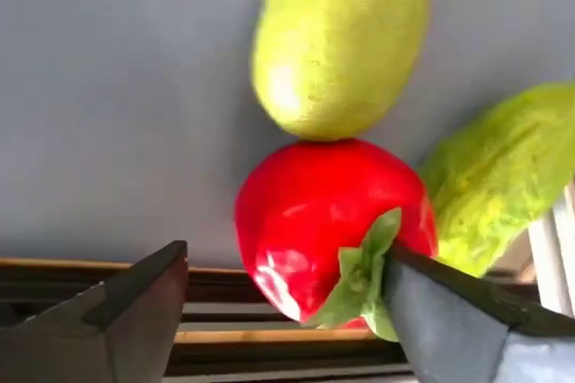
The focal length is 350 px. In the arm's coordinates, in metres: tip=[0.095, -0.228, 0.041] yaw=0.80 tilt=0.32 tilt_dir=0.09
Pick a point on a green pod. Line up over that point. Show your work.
Green pod: pixel (504, 175)
Where the gripper would land: (282, 255)
Gap right in the image ≈ 0.092 m
Gap up in the image ≈ 0.011 m
Image right, in the arm's axes = (cos(yaw), sin(yaw)) = (cos(0.80), sin(0.80)) = (0.697, 0.717)
Image up, in the arm's axes = (-sin(yaw), cos(yaw)) = (-0.717, 0.697)
Move = gap right × image right + gap up × image up = 0.092 × (0.697, 0.717) + 0.011 × (-0.717, 0.697) = (0.056, 0.074) m
New position = tip + move = (0.095, -0.228) + (0.056, 0.074) = (0.151, -0.154) m
Length of the move = √(0.056² + 0.074²) = 0.093 m
Lined up already (within 0.02 m)? 0.093 ≥ 0.02, so no
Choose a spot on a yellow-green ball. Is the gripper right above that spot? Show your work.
Yellow-green ball: pixel (340, 64)
Where the gripper would land: (282, 255)
Gap right in the image ≈ 0.016 m
Gap up in the image ≈ 0.055 m
Image right, in the arm's axes = (cos(yaw), sin(yaw)) = (cos(0.80), sin(0.80)) = (0.697, 0.717)
Image up, in the arm's axes = (-sin(yaw), cos(yaw)) = (-0.717, 0.697)
Move = gap right × image right + gap up × image up = 0.016 × (0.697, 0.717) + 0.055 × (-0.717, 0.697) = (-0.028, 0.050) m
New position = tip + move = (0.095, -0.228) + (-0.028, 0.050) = (0.067, -0.178) m
Length of the move = √((-0.028)² + 0.050²) = 0.057 m
Lined up (within 0.02 m)? 0.057 ≥ 0.02, so no
